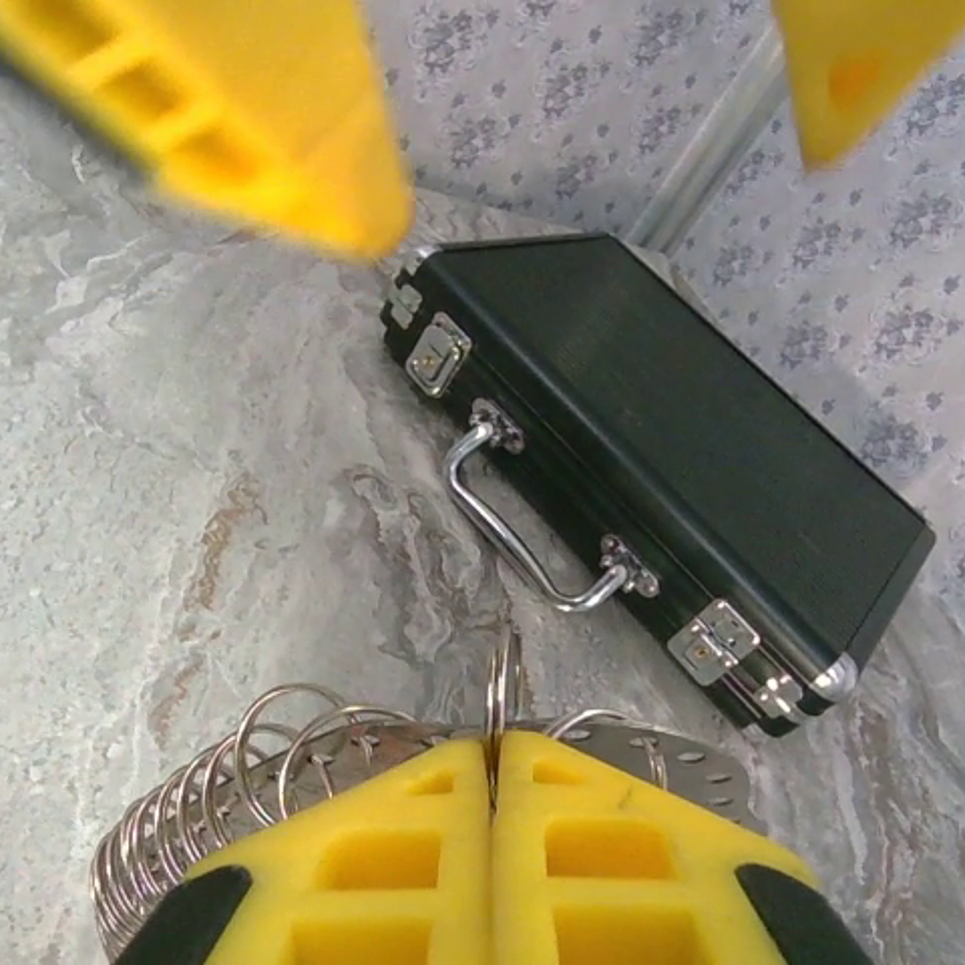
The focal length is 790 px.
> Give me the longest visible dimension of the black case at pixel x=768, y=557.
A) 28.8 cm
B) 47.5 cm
A
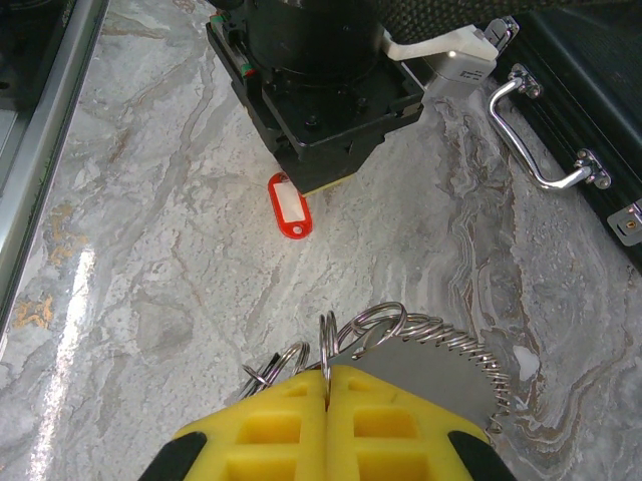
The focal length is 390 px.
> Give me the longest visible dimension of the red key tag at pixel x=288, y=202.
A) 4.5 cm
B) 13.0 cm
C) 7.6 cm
A
